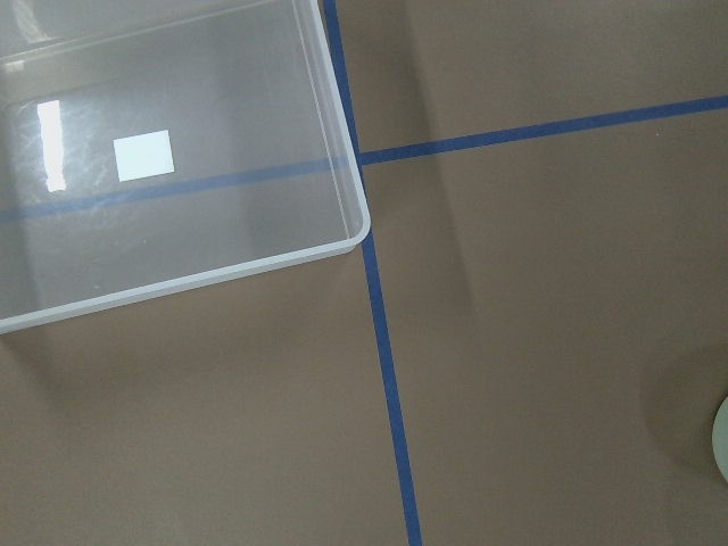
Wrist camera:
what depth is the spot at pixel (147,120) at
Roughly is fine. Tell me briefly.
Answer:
From where the picture was taken, the spot at pixel (147,120) is about 43 centimetres away.
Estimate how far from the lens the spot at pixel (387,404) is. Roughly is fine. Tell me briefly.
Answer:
Seen from the camera, the spot at pixel (387,404) lies at a depth of 41 centimetres.
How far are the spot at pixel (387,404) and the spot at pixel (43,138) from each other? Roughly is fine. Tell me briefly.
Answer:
distance from the spot at pixel (387,404) to the spot at pixel (43,138) is roughly 35 centimetres
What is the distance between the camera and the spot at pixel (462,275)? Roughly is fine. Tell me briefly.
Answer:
The spot at pixel (462,275) has a depth from the camera of 41 centimetres.
